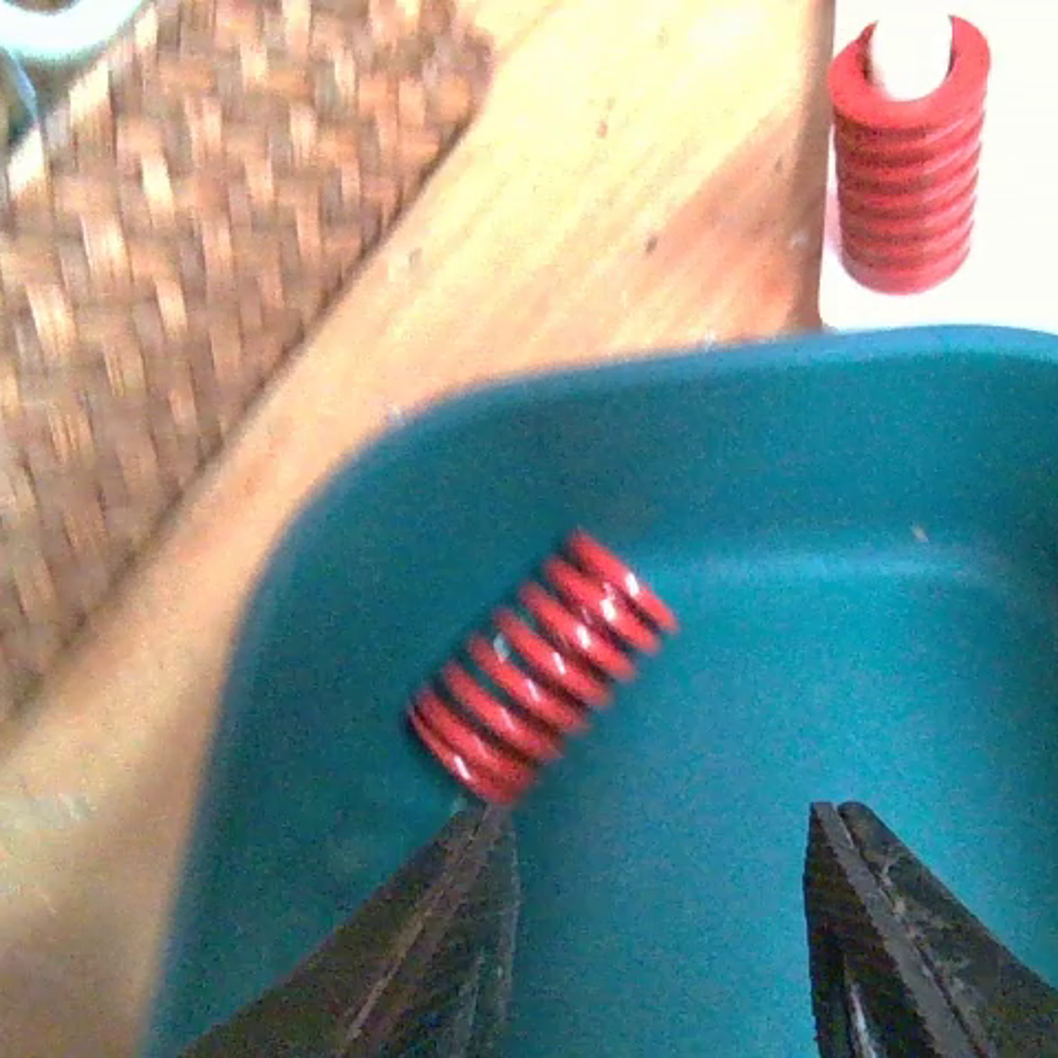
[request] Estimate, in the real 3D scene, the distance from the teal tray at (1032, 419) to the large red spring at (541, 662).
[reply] 9.9 cm.
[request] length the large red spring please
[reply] 5.2 cm.
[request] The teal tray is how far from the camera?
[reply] 13.9 cm.
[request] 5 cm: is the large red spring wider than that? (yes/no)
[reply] No.
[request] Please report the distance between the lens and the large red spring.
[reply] 16.8 cm.
